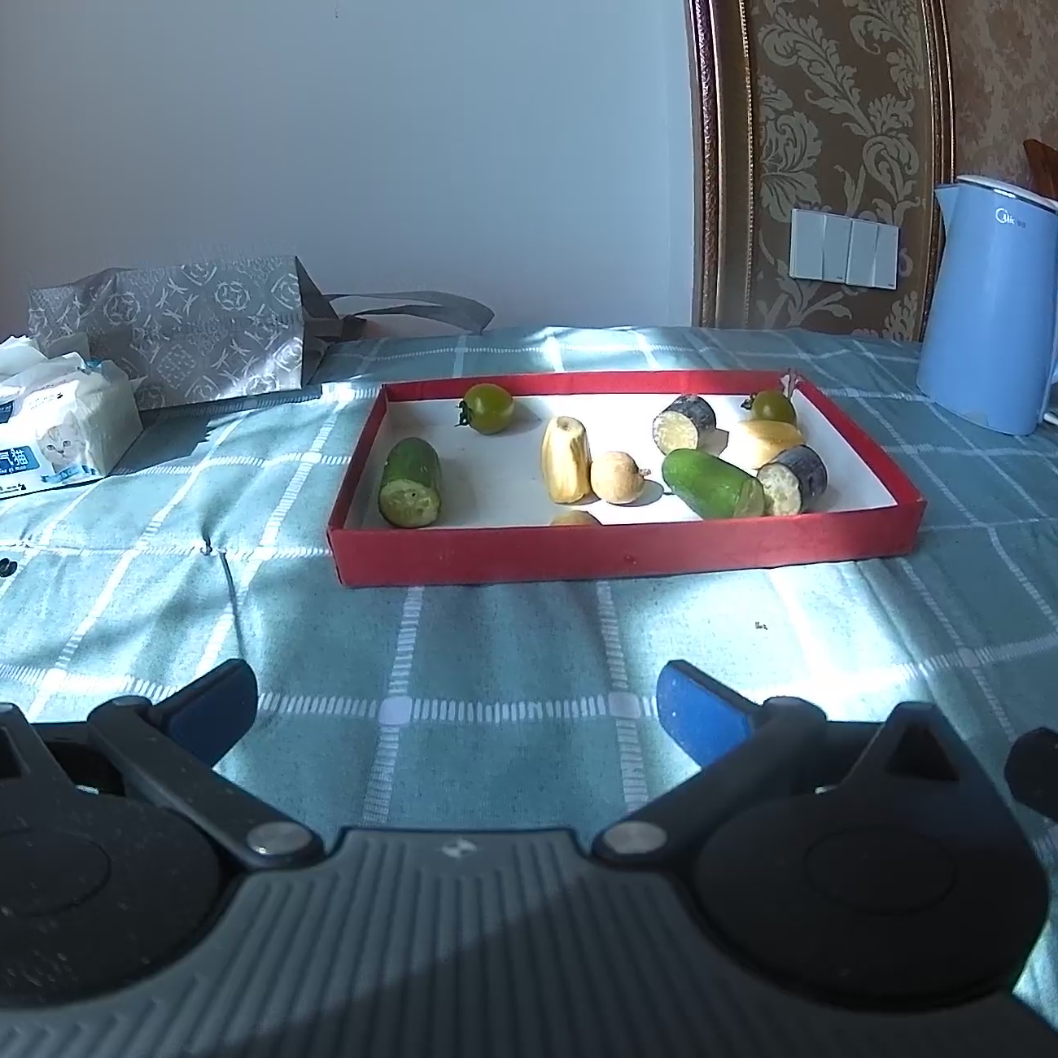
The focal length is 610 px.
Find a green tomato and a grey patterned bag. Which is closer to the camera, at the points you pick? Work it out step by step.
Green tomato: pixel (487, 405), depth ~ 39.9 cm
Grey patterned bag: pixel (221, 328), depth ~ 48.9 cm
Depths: 39.9 < 48.9
Closer: green tomato
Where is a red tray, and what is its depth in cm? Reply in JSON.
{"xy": [497, 538], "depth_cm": 26.9}
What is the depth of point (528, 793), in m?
0.193
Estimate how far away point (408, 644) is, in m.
0.258
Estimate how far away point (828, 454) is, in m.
0.351
